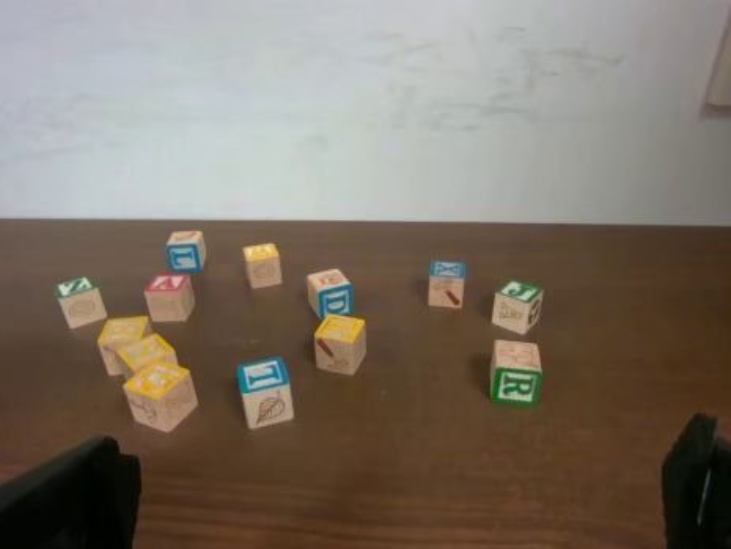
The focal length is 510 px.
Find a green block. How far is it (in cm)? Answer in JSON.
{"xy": [516, 386], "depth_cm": 34.0}
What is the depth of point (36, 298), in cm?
47.5
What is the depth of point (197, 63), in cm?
54.7
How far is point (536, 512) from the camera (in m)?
0.276
